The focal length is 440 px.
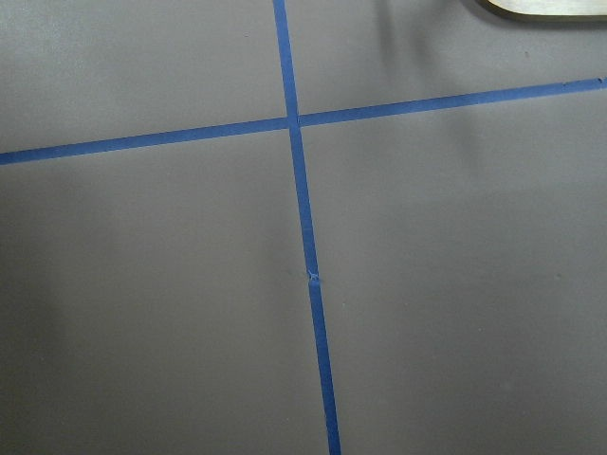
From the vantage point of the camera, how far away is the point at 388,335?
1.223 ft

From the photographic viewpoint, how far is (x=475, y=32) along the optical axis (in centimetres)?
37.7

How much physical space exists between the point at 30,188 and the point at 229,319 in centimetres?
20.4

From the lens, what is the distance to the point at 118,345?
37.4 cm

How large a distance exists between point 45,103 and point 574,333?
491 millimetres

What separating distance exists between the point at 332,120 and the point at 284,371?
8.53 inches

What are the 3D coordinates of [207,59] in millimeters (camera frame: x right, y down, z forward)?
(-83, -147, 378)

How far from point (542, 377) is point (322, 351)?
18.6 cm

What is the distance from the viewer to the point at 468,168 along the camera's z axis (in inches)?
14.76

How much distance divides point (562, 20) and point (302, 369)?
0.371 meters

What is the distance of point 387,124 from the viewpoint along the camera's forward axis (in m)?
0.376

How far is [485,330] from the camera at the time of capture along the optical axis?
14.66 inches

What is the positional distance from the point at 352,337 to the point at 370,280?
51 millimetres

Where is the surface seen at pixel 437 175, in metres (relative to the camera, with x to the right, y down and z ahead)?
(0.114, -0.046, 0.375)

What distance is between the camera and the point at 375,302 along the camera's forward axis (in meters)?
0.374

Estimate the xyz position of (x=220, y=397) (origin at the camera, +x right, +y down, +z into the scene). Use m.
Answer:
(-0.070, 0.142, 0.373)

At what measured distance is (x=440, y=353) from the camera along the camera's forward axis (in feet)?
1.221

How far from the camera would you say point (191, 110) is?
37.8cm
